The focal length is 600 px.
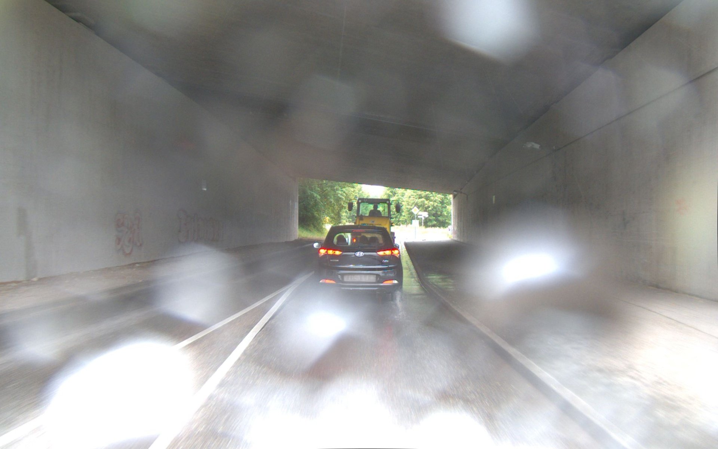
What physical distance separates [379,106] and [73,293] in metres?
16.7

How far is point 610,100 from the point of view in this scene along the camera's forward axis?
1622 centimetres

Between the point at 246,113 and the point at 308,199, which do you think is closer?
the point at 246,113

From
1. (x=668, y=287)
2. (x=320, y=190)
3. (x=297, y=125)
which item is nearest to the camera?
(x=668, y=287)

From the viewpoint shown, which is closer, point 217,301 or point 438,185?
point 217,301

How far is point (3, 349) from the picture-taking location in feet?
23.1

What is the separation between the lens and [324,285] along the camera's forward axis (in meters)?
11.0

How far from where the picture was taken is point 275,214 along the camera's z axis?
41.8 m

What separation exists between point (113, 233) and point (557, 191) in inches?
580

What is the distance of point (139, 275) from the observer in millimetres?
15956

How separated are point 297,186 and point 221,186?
22.4m

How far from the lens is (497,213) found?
3394 cm

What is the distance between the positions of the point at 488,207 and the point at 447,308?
26.9m

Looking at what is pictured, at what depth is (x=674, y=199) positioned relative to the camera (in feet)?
40.9

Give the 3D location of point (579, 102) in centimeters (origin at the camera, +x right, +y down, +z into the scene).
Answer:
(674, -355, 1900)

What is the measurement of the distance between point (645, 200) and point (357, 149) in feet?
81.2

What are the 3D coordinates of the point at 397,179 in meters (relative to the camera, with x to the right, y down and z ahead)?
(2.68, -3.30, 50.10)

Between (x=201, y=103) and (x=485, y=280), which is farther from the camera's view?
(x=201, y=103)

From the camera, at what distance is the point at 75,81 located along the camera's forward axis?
613 inches

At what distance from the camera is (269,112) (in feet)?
97.3

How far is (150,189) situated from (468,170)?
28.0m

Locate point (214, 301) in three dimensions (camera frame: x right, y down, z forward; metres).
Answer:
(-2.90, 1.48, 11.64)

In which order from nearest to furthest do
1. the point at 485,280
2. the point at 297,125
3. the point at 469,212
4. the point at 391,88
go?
1. the point at 485,280
2. the point at 391,88
3. the point at 297,125
4. the point at 469,212
